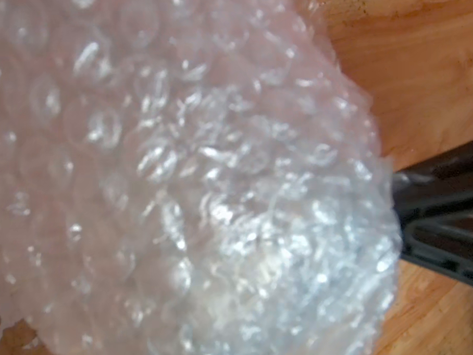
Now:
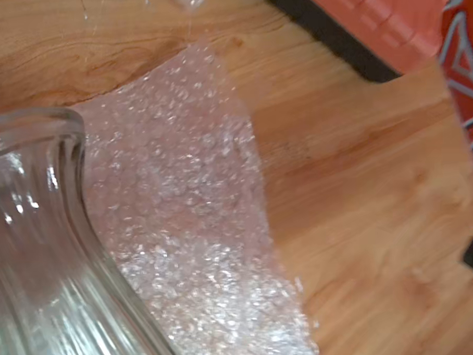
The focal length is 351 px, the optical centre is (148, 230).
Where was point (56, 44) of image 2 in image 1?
out of view
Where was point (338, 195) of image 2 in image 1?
[396, 58]
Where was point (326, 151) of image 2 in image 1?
[382, 10]
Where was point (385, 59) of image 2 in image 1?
out of view
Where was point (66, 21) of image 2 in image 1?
out of view
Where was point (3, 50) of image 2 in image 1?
out of view
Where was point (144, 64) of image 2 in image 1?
out of view
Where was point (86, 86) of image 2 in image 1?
out of view
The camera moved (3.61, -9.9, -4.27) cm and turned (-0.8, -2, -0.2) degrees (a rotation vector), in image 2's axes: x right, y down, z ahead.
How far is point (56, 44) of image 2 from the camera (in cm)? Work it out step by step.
Same point in image 1: out of view, so can't triangulate
Depth ≈ 22.6 cm
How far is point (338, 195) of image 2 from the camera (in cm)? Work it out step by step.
Same point in image 1: (396, 58)
Lens distortion: small, but non-square pixels can throw off triangulation
Depth ≈ 30.5 cm
